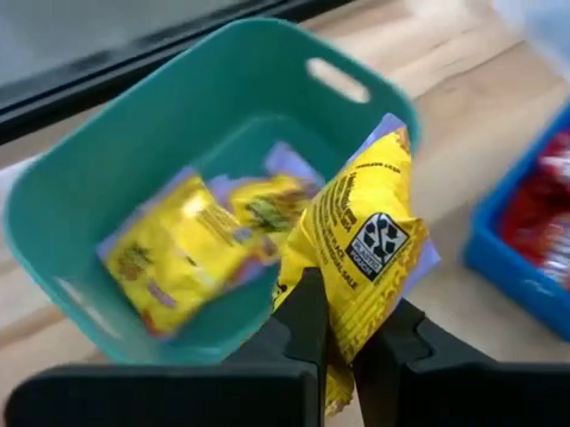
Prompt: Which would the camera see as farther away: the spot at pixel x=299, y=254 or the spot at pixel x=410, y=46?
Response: spot at pixel x=410, y=46

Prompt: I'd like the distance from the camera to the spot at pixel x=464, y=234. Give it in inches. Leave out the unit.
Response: 10.6

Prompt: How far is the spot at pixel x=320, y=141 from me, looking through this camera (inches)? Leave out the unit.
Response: 11.6

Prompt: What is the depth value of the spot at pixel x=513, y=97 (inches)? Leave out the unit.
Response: 12.8

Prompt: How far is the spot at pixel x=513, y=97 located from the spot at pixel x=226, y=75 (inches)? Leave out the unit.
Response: 9.7

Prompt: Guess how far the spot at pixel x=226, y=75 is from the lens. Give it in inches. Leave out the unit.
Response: 10.4

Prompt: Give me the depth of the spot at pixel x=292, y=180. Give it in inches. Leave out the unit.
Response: 10.3

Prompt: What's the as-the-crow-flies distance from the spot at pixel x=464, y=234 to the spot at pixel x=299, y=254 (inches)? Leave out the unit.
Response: 8.3

